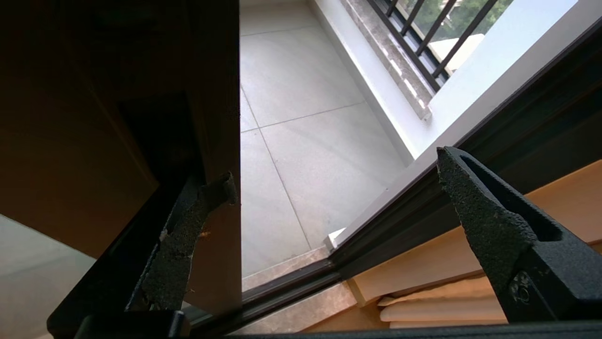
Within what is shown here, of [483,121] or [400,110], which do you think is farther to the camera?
[400,110]

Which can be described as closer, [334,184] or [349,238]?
[349,238]

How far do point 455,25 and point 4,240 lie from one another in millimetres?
1833

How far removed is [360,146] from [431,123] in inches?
14.45

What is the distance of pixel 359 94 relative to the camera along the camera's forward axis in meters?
1.69

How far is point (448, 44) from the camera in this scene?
4.095 ft

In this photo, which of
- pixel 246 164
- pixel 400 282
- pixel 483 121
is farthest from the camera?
pixel 246 164

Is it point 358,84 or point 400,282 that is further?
point 358,84

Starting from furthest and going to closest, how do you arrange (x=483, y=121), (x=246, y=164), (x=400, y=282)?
(x=246, y=164), (x=400, y=282), (x=483, y=121)

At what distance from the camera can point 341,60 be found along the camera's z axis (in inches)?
69.60

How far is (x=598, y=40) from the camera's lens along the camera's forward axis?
0.985 feet

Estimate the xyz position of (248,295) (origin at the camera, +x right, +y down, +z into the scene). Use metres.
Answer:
(-0.192, 0.448, 1.089)

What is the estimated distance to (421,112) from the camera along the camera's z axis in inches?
50.68

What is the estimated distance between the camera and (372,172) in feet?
4.83

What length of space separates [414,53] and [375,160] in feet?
1.71

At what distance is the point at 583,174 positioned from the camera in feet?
1.22

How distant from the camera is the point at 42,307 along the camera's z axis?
96.5 cm

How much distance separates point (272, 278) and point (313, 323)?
0.725ft

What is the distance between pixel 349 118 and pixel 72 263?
1327 millimetres

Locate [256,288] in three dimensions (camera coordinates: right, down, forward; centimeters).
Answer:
(-16.7, 43.0, 111.3)

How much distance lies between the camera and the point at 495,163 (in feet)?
1.45

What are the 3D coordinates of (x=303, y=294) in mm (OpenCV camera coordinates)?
(7, 456, 1127)

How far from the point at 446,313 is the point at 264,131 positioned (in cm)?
103.1
